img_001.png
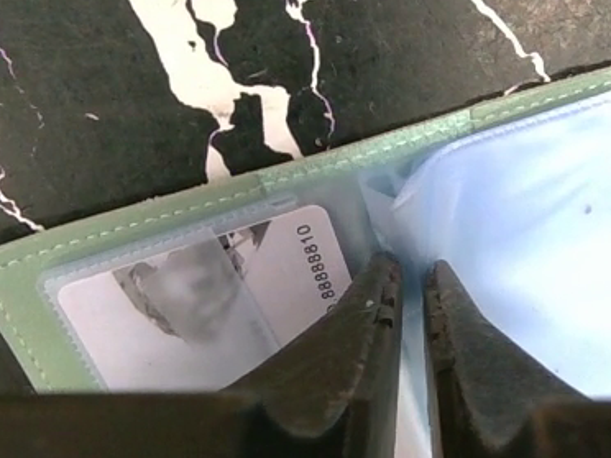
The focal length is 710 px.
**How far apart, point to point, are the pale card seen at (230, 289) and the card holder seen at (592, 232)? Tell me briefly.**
About 7.7 cm.

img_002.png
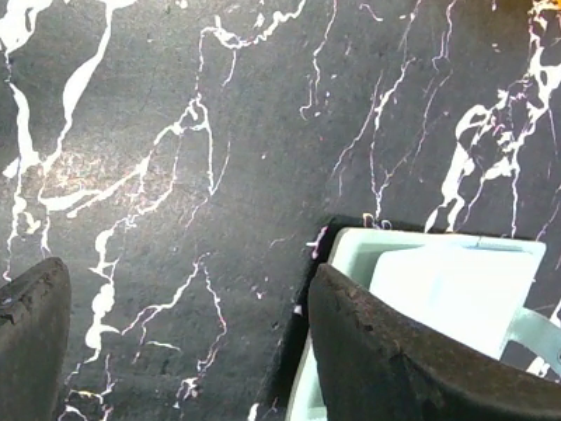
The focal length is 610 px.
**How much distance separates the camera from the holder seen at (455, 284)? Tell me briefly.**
The camera is 33.5 cm from the holder seen at (455, 284).

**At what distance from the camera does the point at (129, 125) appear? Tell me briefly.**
It's about 21.6 cm away.

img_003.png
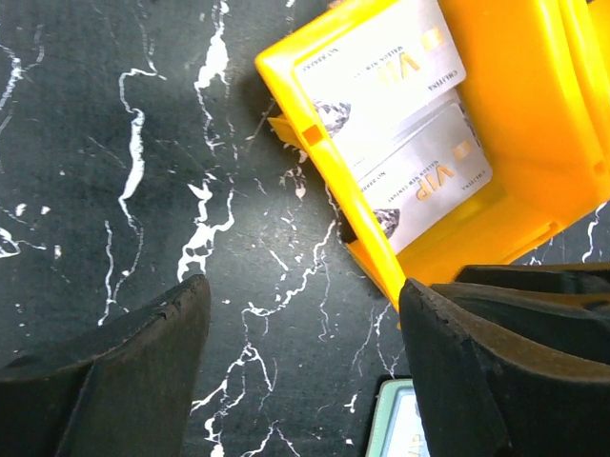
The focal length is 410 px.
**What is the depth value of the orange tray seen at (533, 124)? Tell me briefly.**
I'd say 20.8 cm.

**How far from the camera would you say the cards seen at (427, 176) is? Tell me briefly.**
Approximately 25.1 cm.

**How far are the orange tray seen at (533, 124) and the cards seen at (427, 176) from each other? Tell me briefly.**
They're about 6.4 cm apart.

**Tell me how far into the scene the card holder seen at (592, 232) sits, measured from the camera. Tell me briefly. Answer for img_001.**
It's about 14.5 cm away.

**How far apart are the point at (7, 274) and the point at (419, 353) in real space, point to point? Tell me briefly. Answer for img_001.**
approx 8.6 cm

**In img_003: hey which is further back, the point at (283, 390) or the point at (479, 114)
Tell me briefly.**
Probably the point at (283, 390).

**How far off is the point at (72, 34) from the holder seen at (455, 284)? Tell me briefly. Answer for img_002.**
It comes to 23.4 cm.

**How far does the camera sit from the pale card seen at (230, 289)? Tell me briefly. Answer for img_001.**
Roughly 15.2 cm from the viewpoint.

